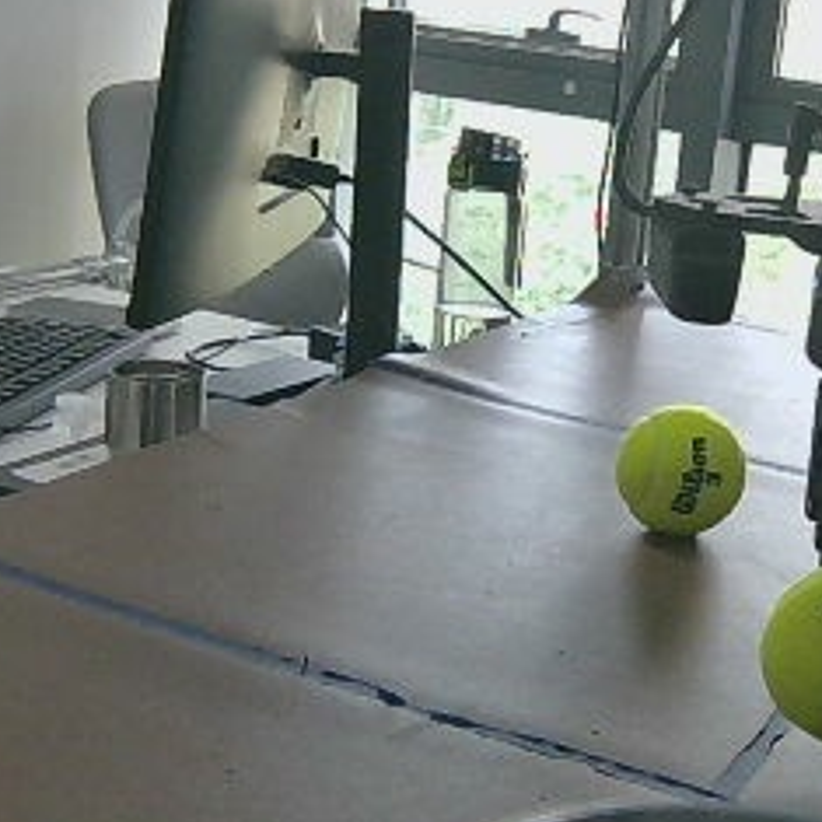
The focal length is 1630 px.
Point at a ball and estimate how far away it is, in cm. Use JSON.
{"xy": [680, 470], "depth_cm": 82.1}
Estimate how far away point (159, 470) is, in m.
0.860
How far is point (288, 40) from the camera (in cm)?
119.9
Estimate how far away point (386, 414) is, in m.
1.007
